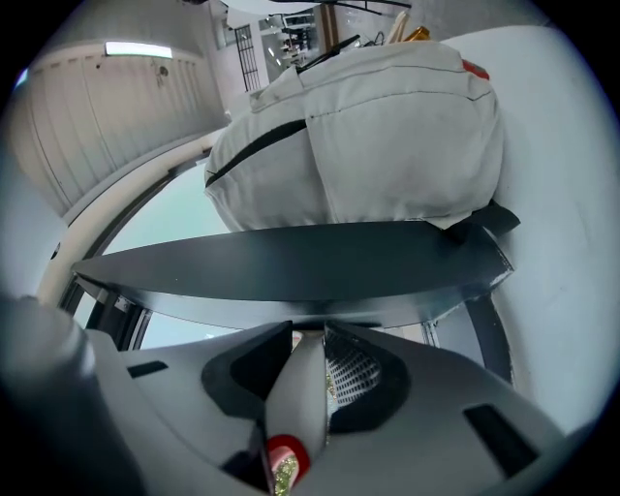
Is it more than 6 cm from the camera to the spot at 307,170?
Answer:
Yep.
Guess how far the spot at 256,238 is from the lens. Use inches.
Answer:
5.4 in.
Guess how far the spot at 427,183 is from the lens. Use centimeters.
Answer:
It's roughly 9.7 cm from the lens.
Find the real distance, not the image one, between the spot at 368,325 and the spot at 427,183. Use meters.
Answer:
The distance is about 0.147 m.
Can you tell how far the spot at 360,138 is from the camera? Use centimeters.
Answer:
I'd say 9.8 cm.
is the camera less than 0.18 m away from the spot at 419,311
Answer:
Yep.
